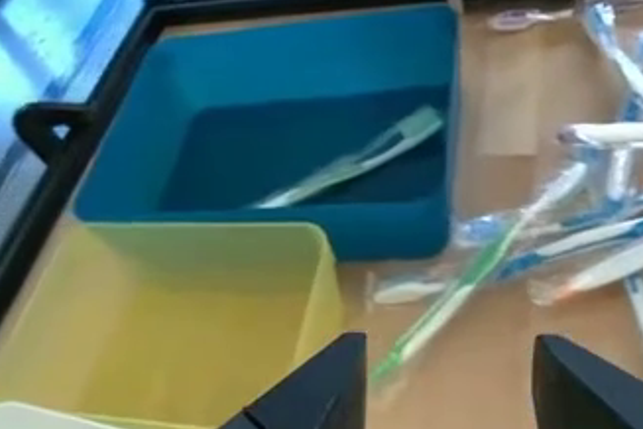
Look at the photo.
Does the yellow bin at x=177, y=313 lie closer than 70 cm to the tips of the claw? Yes.
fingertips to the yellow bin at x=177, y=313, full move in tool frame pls Left: 15.6 cm / down: 13.4 cm / forward: 29.8 cm.
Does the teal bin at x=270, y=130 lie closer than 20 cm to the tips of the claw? No.
